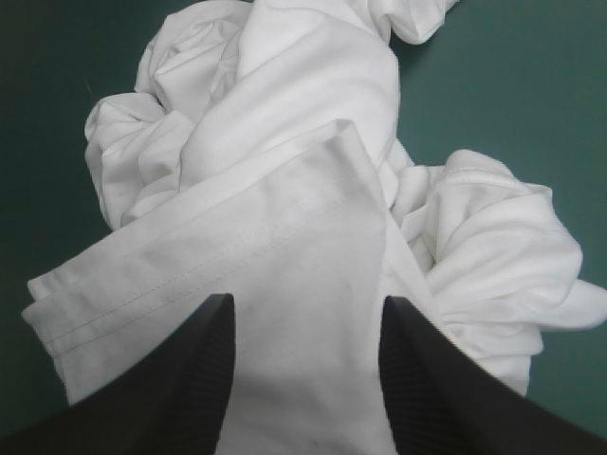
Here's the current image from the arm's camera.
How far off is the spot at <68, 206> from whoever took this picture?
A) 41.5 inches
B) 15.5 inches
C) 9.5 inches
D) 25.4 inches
C) 9.5 inches
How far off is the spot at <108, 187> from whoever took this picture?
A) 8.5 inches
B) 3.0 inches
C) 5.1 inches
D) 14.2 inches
A) 8.5 inches
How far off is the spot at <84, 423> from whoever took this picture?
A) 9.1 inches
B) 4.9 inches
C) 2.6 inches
C) 2.6 inches
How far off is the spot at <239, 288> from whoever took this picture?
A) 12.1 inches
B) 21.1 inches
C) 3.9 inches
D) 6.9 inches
D) 6.9 inches
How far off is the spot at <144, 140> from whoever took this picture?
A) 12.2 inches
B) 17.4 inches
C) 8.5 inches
C) 8.5 inches
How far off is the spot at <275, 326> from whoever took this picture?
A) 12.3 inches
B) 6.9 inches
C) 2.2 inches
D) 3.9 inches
B) 6.9 inches
